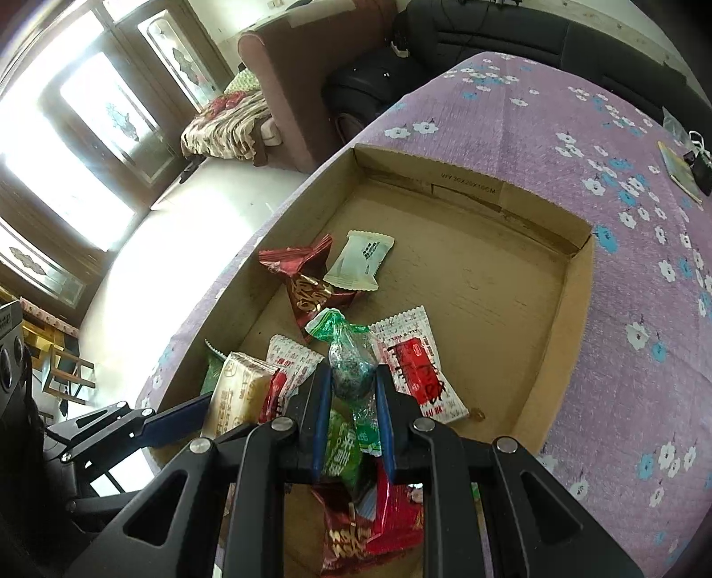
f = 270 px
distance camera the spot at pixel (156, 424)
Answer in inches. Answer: From where the picture was taken, the spot at pixel (156, 424) is about 4.2 in away.
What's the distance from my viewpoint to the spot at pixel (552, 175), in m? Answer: In camera coordinates, the spot at pixel (552, 175) has a depth of 0.190 m.
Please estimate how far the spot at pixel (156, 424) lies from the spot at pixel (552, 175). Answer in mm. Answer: Straight-line distance, the spot at pixel (156, 424) to the spot at pixel (552, 175): 358 mm.
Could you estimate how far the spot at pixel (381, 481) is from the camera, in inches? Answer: The depth of the spot at pixel (381, 481) is 4.3 in.
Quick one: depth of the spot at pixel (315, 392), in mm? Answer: The range from the camera to the spot at pixel (315, 392) is 96 mm.
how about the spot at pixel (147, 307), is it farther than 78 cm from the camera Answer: Yes
